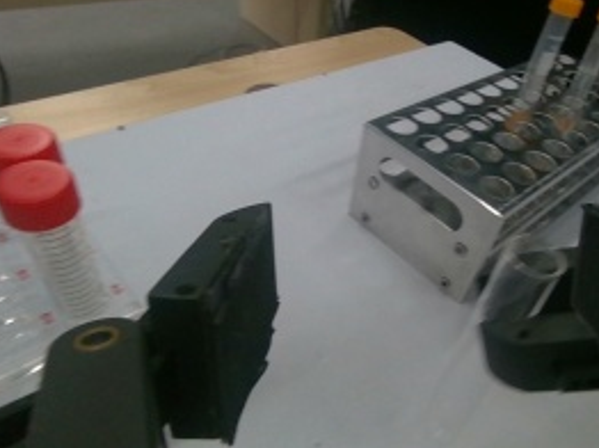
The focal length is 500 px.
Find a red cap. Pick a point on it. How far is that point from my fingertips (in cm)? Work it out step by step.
Where the fingertips would meet: at (419, 259), depth ≈ 11.2 cm
Red cap: at (37, 195), depth ≈ 13.8 cm
Ahead = object depth - fingertip depth = 13.8 - 11.2 = 2.6 cm
Right of the fingertips ≈ -10.5 cm
Down from the fingertips ≈ -1.6 cm
Total distance = √(ahead² + right² + down²) = √(2.6² + (-10.5)² + (-1.6)²) = 10.9 cm
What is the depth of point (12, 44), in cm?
174.2
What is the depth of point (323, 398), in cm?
24.3
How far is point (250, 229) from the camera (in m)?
0.086
